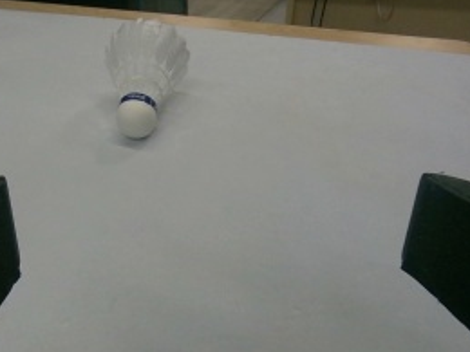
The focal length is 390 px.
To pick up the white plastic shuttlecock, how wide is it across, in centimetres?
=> Approx. 5.2 cm.
